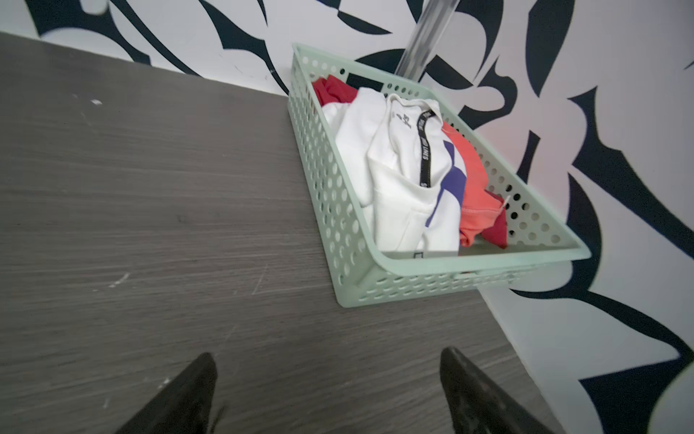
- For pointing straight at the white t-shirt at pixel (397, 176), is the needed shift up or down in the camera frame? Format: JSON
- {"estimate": "up"}
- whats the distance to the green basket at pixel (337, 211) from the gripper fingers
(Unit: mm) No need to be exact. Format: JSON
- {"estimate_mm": 122}
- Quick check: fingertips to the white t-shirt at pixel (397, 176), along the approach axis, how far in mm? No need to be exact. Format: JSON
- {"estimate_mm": 126}
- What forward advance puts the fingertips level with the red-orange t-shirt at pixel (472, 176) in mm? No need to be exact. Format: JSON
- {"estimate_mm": 185}
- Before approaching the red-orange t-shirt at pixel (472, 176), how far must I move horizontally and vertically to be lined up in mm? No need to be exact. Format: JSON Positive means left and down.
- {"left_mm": -150, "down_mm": -10}
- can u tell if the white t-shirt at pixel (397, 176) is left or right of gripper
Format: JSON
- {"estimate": "right"}
